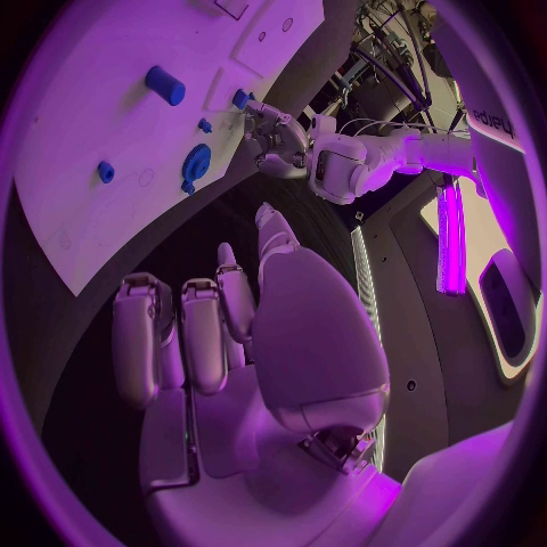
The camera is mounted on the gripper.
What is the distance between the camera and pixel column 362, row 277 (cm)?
Around 225.5cm
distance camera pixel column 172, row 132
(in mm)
Around 138mm
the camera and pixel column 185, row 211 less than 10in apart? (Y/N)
N
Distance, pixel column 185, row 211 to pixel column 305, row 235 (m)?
Around 1.294m
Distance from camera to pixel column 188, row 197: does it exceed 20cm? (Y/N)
Y
